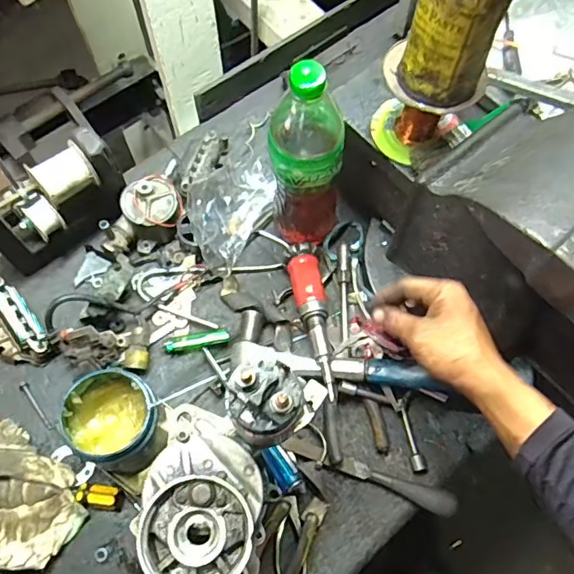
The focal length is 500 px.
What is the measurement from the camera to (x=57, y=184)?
1.852 feet

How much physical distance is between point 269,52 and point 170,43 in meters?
0.152

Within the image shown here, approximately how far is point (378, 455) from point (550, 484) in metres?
0.215

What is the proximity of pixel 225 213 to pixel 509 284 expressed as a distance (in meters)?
0.357

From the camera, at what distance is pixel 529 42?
794 millimetres

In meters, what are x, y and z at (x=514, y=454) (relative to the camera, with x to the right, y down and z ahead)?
(0.192, 0.142, 0.402)

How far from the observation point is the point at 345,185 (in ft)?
2.251

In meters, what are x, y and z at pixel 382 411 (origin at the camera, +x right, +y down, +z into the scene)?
(0.116, 0.153, 0.583)

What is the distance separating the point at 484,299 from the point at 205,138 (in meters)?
0.434

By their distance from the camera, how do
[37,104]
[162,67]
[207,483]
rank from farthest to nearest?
[37,104] > [162,67] > [207,483]

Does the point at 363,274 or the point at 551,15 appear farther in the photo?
the point at 551,15

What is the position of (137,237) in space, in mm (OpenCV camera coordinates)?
(-191, -59, 657)

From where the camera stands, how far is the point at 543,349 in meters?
0.520

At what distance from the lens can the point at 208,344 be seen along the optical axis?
603mm

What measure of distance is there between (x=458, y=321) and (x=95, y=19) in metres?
0.935

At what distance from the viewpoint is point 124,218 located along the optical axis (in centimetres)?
63.3

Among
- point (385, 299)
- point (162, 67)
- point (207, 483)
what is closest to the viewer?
point (207, 483)

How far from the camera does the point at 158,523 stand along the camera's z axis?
0.354m

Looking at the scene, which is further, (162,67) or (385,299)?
(162,67)

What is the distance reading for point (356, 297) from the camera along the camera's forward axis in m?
0.633

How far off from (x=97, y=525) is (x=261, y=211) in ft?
1.394

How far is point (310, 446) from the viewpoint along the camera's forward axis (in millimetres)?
556
